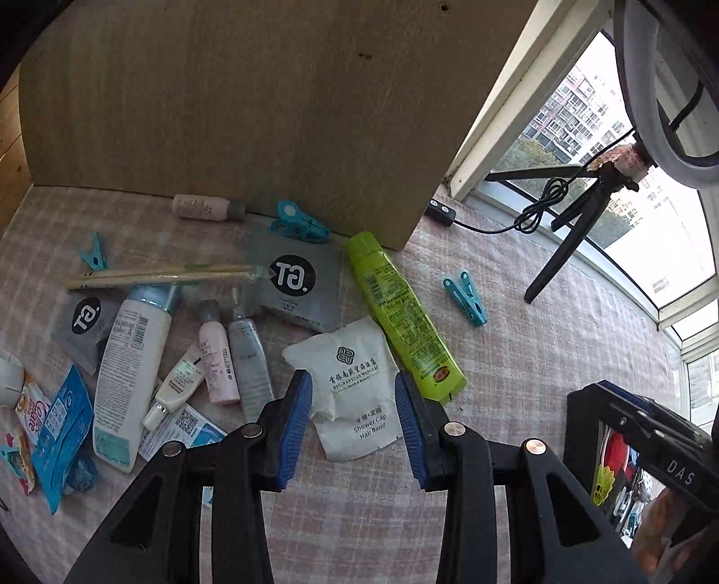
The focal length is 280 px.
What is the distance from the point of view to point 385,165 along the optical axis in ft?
0.596

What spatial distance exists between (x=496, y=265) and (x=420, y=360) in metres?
0.163

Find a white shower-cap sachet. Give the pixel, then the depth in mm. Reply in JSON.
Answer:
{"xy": [355, 387], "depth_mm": 177}

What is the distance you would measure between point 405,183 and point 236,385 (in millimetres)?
186

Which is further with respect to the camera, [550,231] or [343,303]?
[550,231]

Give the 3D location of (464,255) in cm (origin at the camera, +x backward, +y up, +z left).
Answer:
(-27.5, 5.2, -11.6)

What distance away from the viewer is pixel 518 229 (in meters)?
0.254

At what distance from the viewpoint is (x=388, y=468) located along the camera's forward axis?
0.575 ft

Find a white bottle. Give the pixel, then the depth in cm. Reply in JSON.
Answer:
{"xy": [130, 360], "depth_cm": 12.9}

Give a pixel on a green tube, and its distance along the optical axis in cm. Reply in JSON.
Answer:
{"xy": [400, 315], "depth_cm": 21.4}

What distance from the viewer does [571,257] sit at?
36.0 centimetres

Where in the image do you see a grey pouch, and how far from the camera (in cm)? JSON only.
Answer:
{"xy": [294, 288], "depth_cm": 20.4}

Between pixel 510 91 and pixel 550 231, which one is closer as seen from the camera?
pixel 510 91

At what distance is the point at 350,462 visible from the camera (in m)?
0.171

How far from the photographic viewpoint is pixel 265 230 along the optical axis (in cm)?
22.1

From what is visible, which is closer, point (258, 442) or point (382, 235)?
point (258, 442)

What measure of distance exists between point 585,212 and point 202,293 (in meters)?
0.362

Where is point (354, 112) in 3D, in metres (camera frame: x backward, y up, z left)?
(-0.151, 0.126, 0.001)

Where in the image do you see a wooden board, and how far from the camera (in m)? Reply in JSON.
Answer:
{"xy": [224, 112], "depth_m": 0.148}

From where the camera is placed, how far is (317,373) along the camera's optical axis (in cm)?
16.8

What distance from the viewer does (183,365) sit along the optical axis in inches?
6.25

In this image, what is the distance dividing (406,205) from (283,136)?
110 mm
